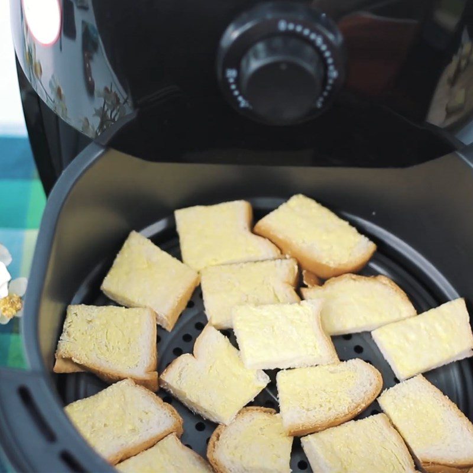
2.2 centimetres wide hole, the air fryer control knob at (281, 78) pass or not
No
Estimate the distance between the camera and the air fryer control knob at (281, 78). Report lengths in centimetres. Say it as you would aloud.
Fifty-two centimetres
